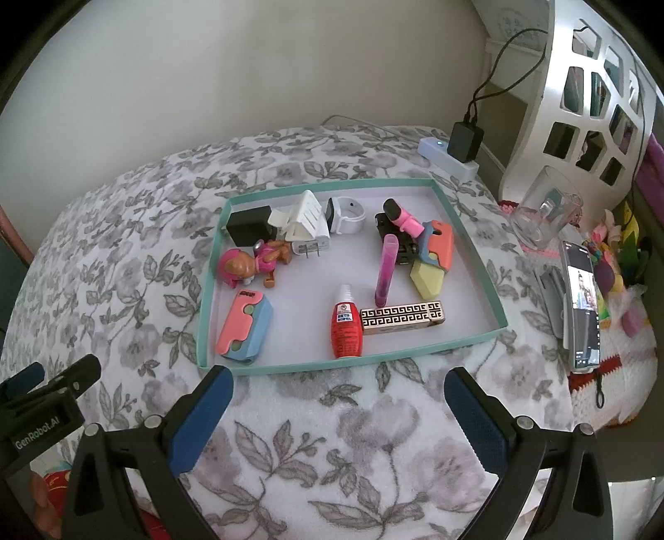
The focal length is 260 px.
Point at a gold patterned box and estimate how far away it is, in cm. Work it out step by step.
Position in the image: (402, 317)
Edge pixels: (401, 304), (404, 329)
Span in the image = √((404 - 401)² + (329 - 304)²) = 25 px
True span ≈ 2.3 cm
Distance from the camera = focal length · true span / span in the image = 260 · 2.3 / 25 = 23.9 cm
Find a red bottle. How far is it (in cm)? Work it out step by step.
Position in the image: (345, 330)
Edge pixels: (330, 321), (361, 321)
Span in the image = 361 - 330 = 31 px
True span ≈ 2.7 cm
Distance from the camera = focal length · true span / span in the image = 260 · 2.7 / 31 = 22.6 cm
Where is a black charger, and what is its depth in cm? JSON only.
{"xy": [247, 226], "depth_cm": 26.9}
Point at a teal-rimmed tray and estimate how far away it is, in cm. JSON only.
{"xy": [478, 264], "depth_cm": 25.1}
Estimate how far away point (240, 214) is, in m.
0.28
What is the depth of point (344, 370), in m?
0.22
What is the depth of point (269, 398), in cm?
21.0
